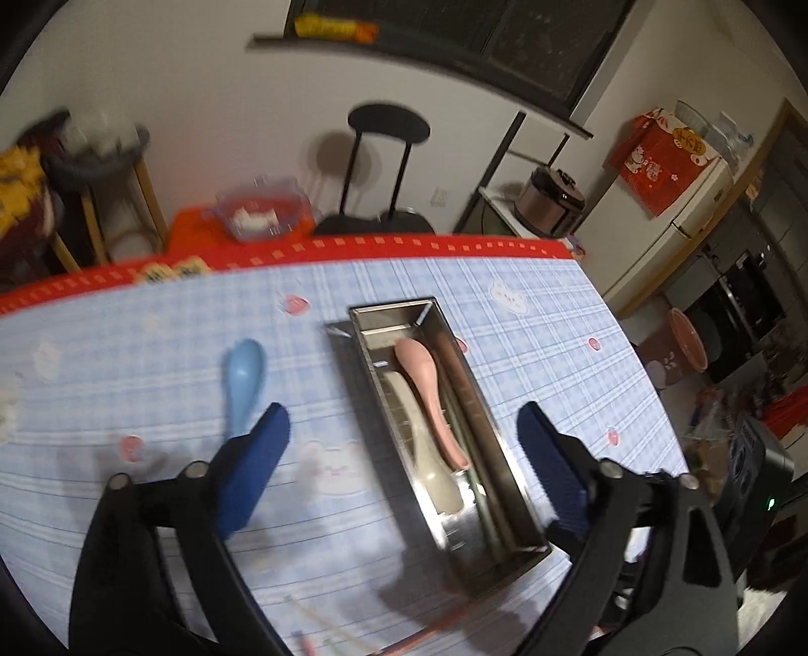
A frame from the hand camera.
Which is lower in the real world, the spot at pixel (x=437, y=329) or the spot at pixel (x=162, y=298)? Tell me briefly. It's the spot at pixel (x=162, y=298).
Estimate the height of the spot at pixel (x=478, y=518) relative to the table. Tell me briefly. Its height is 0.0 inches.
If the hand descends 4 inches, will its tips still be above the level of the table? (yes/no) Yes
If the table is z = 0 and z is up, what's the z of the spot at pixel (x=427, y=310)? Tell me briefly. It's 1.1 inches up.
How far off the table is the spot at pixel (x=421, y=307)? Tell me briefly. It's 1.3 inches up.
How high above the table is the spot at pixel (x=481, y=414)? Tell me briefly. Its height is 1.3 inches.
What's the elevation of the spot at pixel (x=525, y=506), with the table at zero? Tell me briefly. It's 1.4 inches up.
